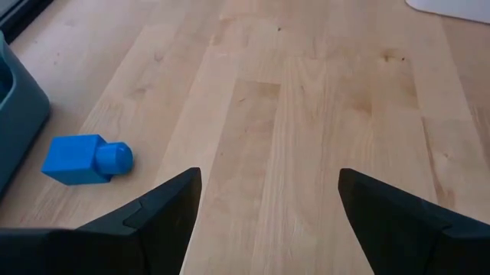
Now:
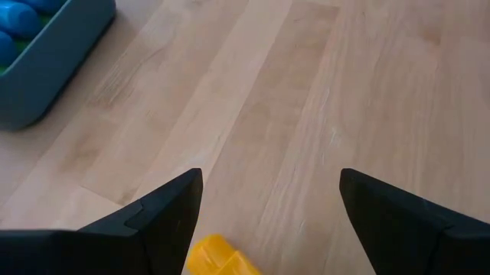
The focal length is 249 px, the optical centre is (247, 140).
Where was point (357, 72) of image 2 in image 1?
[306, 150]
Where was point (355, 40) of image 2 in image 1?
[299, 116]
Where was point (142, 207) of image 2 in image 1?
on the gripper
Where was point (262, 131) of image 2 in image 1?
[224, 229]
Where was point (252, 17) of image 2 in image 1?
[198, 101]
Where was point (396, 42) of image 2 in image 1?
[336, 114]
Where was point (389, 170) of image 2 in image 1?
[351, 253]
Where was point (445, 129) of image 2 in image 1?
hidden
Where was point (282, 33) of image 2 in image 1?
[230, 115]
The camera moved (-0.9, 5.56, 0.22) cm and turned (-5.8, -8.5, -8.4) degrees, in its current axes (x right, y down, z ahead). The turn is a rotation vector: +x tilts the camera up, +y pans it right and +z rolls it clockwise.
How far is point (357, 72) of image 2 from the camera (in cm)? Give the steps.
Same point in image 1: (306, 150)
Lens distortion: small
With the camera's turn undone = (306, 150) rotated by (5.8, 8.5, 8.4) degrees = (346, 136)
Shift in y = 136 - 72 = 64 px
Pixels from centre = 136 - 140 = -4 px
Depth = (focal length × move down - pixels from centre × move ahead) / shift = (249 × 5.56 - (-4) × 0.22) / 64 = (1384.44 - (-0.88)) / 64 = 1385.32 / 64 = 21.6 cm
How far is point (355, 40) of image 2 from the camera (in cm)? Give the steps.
Same point in image 1: (299, 116)
Lens distortion: small
With the camera's turn undone = (299, 116) rotated by (5.8, 8.5, 8.4) degrees = (345, 100)
Shift in y = 100 - 40 = 60 px
Pixels from centre = 100 - 140 = -40 px
Depth = (focal length × move down - pixels from centre × move ahead) / shift = (249 × 5.56 - (-40) × 0.22) / 60 = (1384.44 - (-8.8)) / 60 = 1393.24 / 60 = 23.2 cm
